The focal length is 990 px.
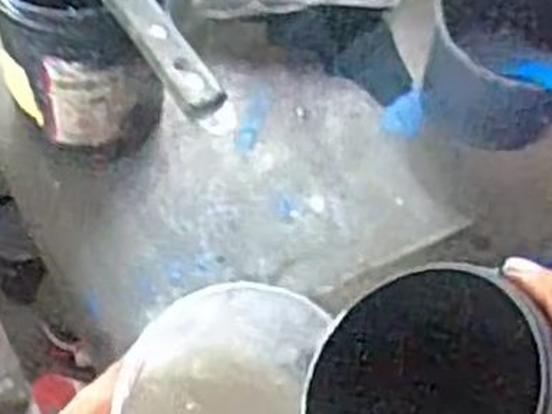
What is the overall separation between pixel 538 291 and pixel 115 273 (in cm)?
32.1

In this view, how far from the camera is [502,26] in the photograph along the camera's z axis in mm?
659

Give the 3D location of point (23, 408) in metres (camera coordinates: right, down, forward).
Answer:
(-0.149, 0.120, 0.567)

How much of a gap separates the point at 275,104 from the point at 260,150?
0.123ft

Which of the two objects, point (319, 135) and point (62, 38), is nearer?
point (62, 38)

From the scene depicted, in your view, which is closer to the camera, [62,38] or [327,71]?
[62,38]

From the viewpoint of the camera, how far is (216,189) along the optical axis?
0.657m

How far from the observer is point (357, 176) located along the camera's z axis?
681 mm

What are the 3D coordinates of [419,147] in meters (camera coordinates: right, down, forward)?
(0.094, -0.040, 0.694)

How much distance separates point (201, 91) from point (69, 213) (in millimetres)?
197

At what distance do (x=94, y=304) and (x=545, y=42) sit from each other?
327mm

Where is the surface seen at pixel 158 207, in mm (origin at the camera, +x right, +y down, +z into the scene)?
(-78, 0, 651)

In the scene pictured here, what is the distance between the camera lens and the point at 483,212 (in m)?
0.697

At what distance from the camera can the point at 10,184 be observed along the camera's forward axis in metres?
0.644

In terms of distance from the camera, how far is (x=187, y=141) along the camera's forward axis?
670 millimetres

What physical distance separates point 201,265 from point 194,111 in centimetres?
17.1

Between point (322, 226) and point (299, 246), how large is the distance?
0.88 inches

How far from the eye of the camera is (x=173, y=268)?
0.631 metres

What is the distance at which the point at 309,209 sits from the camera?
26.11 inches

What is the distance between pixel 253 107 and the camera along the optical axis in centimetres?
68.9
